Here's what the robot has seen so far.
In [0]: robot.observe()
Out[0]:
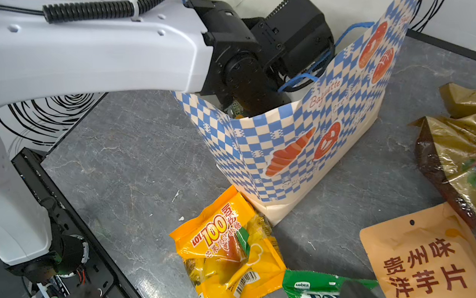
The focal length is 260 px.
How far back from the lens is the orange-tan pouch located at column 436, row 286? ~36.6 cm
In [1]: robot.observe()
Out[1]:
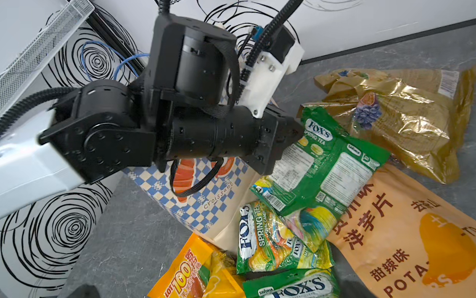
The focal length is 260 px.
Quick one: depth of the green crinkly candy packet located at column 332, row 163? ~40.0 cm
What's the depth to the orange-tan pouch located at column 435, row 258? ~31.8 cm
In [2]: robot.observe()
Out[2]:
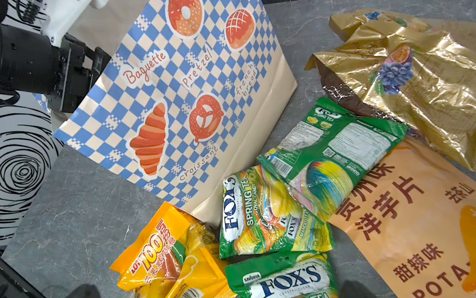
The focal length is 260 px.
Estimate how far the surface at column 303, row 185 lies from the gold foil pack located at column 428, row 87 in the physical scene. ~19.6 cm
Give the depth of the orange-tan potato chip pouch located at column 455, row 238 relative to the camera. ~28.1 cm
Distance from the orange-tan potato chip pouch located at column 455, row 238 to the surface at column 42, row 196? ~76.2 cm
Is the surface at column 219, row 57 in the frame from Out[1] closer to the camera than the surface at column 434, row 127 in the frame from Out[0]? yes
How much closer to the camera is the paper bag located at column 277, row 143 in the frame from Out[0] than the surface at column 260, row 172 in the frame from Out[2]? 12.0 cm
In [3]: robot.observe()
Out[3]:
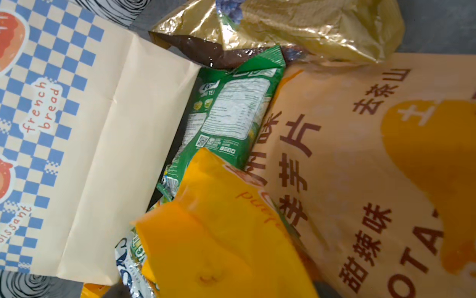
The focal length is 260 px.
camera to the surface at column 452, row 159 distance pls ~13.1 cm
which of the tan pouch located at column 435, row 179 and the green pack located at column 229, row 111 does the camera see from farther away the green pack
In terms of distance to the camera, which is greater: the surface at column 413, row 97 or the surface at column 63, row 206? the surface at column 63, row 206
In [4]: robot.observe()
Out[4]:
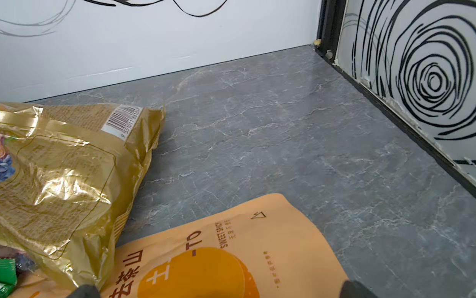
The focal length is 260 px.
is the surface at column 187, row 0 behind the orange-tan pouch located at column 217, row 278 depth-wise yes
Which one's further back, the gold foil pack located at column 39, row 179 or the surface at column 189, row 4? the surface at column 189, row 4
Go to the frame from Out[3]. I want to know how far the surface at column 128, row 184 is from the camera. ~28.3 cm
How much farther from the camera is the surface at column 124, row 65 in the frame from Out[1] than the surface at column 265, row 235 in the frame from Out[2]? 56.0 cm
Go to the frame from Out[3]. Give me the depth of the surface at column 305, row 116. ~18.4 cm
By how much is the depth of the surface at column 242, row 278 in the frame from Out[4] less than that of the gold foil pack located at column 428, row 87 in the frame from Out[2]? 19.8 cm
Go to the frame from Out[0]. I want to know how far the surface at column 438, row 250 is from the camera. ~37.2 cm
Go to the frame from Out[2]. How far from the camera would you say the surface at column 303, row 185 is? ~34.5 cm
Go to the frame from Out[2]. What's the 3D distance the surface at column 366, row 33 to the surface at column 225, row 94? ~22.2 cm
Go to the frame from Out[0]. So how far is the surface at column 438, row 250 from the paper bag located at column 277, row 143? ~29.0 cm
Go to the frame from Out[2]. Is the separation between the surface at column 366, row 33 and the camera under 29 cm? no
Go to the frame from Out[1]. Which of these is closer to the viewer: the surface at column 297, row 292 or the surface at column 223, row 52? the surface at column 223, row 52
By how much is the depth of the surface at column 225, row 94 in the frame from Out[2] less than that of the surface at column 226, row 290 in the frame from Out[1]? 6.1 cm
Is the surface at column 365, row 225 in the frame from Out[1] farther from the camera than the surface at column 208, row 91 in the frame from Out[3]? yes
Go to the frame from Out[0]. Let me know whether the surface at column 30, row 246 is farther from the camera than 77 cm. no
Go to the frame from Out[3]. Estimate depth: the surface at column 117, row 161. ~26.9 cm
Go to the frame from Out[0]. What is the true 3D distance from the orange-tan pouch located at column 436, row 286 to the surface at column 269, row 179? ~27.1 cm
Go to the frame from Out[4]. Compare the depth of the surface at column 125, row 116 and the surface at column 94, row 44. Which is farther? the surface at column 94, row 44
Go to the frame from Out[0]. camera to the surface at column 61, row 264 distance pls ~40.0 cm
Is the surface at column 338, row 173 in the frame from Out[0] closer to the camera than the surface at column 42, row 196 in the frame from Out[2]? yes
